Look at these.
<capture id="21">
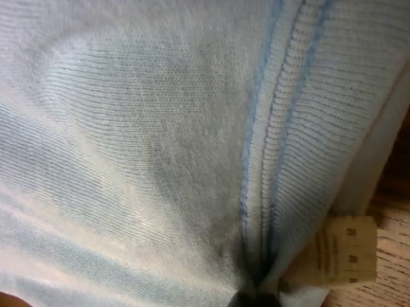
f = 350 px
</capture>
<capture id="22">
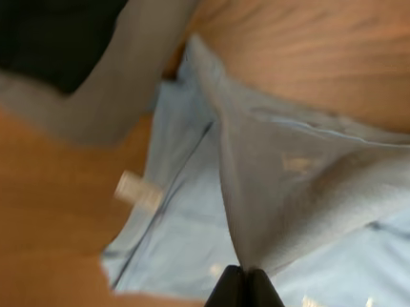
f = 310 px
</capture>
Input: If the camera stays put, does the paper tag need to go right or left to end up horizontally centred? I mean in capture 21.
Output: left
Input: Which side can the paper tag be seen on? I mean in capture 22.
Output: left
